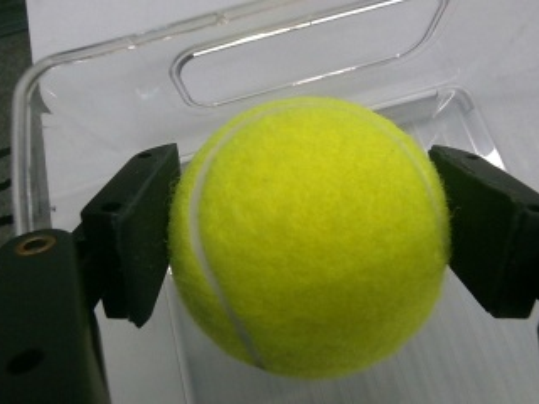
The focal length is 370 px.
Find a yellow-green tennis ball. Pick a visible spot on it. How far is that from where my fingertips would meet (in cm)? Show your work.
Where the fingertips would meet: pixel (295, 186), depth ≈ 10.8 cm
Yellow-green tennis ball: pixel (310, 212), depth ≈ 7.8 cm
Ahead = object depth - fingertip depth = 7.8 - 10.8 = -3.0 cm
Right of the fingertips ≈ 0.2 cm
Down from the fingertips ≈ 0.7 cm
Straight-line distance = sqrt(ahead^2 + right^2 + down^2) = sqrt((-3.0)^2 + 0.2^2 + 0.7^2) = 3.1 cm
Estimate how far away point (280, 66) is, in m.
0.176
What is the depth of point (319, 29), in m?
0.181
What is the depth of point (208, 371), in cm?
14.0
